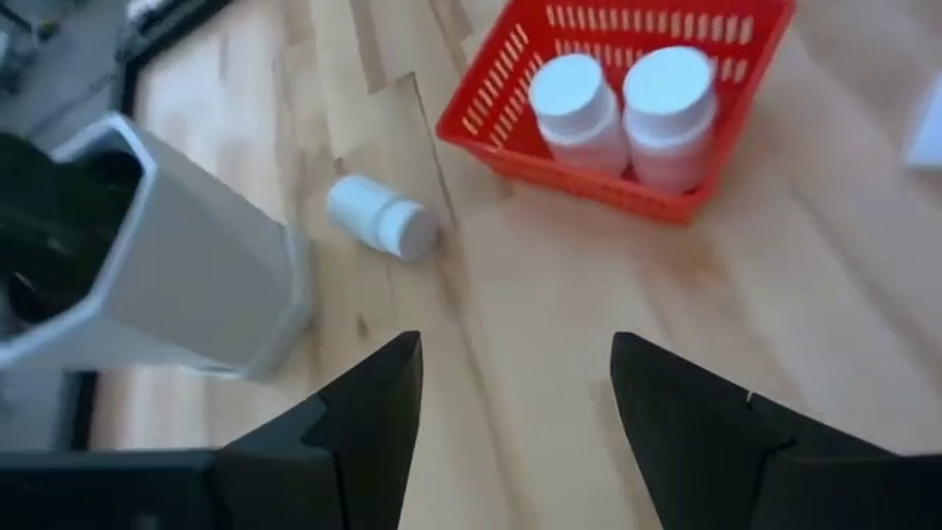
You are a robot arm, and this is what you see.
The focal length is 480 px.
Suppose a robot drags the red basket at (x=615, y=30) a little to the right. Relative to the image, is that away from the centre or toward the centre?
Away from the centre

If you had to nudge the unlabeled pill bottle at (x=668, y=81) out of the gripper's reach, which direction, left or right, in the camera frame would you nudge it?
Right

